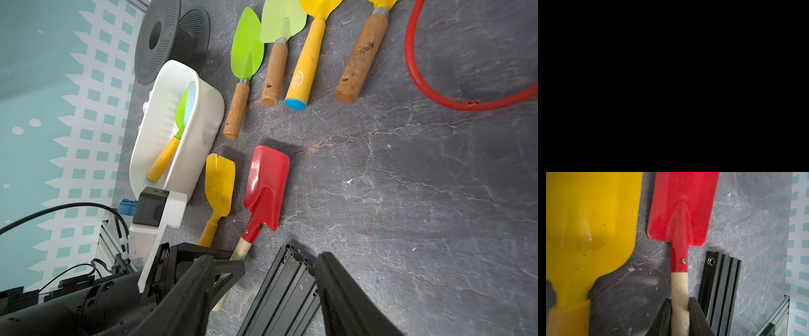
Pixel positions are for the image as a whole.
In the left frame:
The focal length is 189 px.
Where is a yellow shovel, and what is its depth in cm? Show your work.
Pixel: (219, 184)
Edges: (213, 239), (221, 156)
Apparent size = √((221 - 213)² + (239 - 156)²) = 83 px
Physical size ≈ 12.7 cm
Distance = focal length × physical size / apparent size = 189 × 12.7 / 83 = 28.9 cm
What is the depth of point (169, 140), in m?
0.42
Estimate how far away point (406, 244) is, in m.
0.17
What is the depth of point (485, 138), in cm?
14.5
